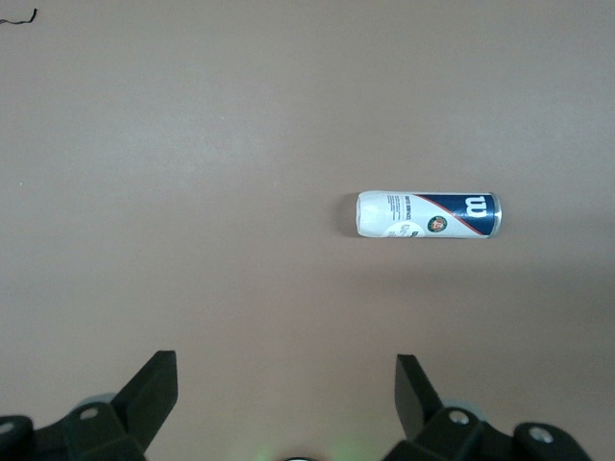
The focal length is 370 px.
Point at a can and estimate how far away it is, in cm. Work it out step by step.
Location: (387, 213)
Opposite edges: (356, 213), (500, 215)
Apparent size = √((500 - 356)² + (215 - 213)²) = 144 px
Real size ≈ 22.0 cm
Distance from the camera = focal length · real size / apparent size = 370 · 22.0 / 144 = 56.5 cm
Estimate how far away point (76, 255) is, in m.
0.66
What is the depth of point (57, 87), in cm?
61.2
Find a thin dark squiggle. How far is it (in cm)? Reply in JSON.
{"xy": [31, 19], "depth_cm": 59.8}
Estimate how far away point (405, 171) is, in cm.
63.0
